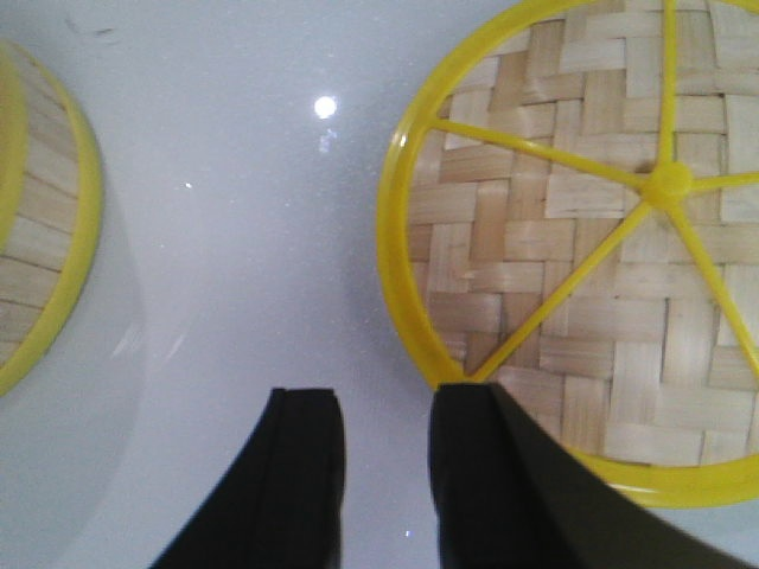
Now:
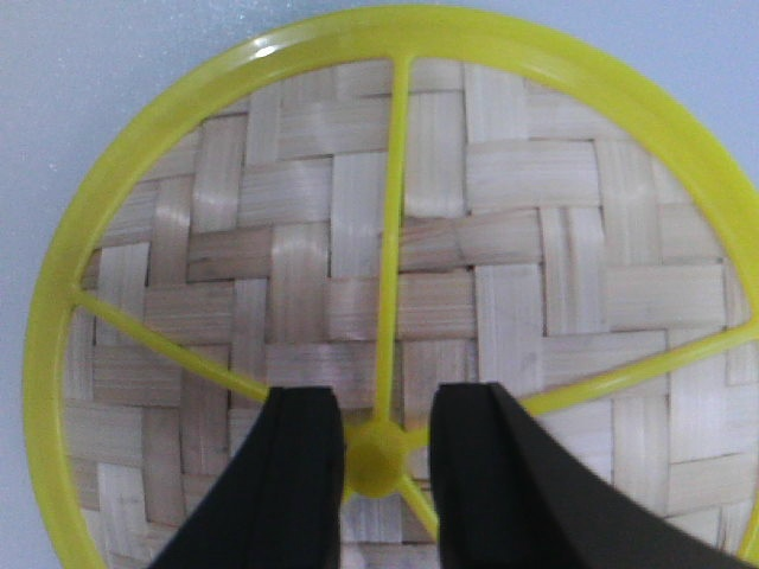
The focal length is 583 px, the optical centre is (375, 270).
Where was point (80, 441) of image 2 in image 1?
[422, 211]
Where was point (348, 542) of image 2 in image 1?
[626, 262]
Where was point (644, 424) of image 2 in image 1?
out of view
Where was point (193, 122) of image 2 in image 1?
[526, 24]
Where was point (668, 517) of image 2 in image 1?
out of view
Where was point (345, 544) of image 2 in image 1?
[624, 263]
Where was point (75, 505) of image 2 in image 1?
[410, 255]
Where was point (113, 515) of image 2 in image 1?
[441, 258]
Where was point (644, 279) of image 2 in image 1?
out of view
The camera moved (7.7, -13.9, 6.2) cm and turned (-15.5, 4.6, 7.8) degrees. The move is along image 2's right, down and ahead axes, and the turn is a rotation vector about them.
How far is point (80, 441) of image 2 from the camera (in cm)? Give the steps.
In image 1: (422, 211)
Lens distortion: small
With the camera's turn undone = (422, 211) rotated by (15.5, -4.6, -7.8) degrees = (356, 41)
Disparity in y = 41 - 441 = -400 px
Pixels from centre = 41 - 270 = -229 px
Depth = (focal length * move down - pixels from centre * move ahead) / disparity = (583 * (-13.9) - (-229) * 6.2) / (-400) = (-8103.7 - (-1419.8)) / (-400) = -6683.9 / (-400) = 16.7 cm
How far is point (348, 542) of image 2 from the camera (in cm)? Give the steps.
In image 1: (626, 262)
Lens distortion: small
With the camera's turn undone = (626, 262) rotated by (15.5, -4.6, -7.8) degrees = (569, 71)
Disparity in y = 71 - 542 = -471 px
Pixels from centre = 71 - 270 = -199 px
Depth = (focal length * move down - pixels from centre * move ahead) / disparity = (583 * (-13.9) - (-199) * 6.2) / (-471) = (-8103.7 - (-1233.8)) / (-471) = -6869.9 / (-471) = 14.6 cm
